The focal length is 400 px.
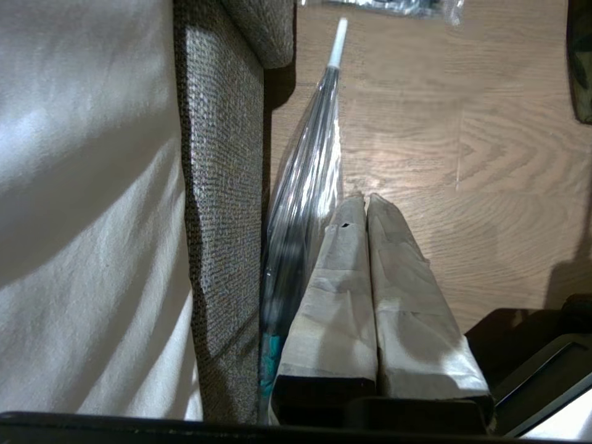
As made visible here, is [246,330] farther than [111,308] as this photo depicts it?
Yes

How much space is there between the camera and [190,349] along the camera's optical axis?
25.3 centimetres

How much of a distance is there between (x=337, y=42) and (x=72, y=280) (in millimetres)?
498

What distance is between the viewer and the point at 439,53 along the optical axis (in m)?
0.547

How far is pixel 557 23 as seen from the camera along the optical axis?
525 millimetres

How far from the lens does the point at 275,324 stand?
51.9 centimetres

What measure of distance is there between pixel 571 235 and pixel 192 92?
1.783ft

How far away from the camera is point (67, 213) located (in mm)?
151

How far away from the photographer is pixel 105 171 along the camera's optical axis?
171 mm

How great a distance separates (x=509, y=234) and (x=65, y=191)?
559 millimetres

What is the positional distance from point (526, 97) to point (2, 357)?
24.33 inches

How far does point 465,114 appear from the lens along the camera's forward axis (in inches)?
21.61

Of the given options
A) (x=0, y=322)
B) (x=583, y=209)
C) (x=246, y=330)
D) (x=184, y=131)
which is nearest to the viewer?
(x=0, y=322)

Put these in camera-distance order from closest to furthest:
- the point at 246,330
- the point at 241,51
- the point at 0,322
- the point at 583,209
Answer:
1. the point at 0,322
2. the point at 241,51
3. the point at 246,330
4. the point at 583,209

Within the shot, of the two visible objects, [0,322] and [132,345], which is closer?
[0,322]

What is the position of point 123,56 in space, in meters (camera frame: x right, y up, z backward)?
(-0.075, 0.072, -0.182)

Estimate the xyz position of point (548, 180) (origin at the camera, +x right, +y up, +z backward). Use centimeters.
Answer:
(35.6, 5.9, -54.0)

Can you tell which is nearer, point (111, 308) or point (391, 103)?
point (111, 308)

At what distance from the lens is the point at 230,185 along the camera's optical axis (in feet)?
1.093

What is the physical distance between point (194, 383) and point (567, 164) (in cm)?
55.7

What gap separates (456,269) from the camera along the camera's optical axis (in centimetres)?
56.4

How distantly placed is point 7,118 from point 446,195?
1.730 feet

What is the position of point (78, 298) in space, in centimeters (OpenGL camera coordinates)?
(-8.0, -2.8, -15.3)
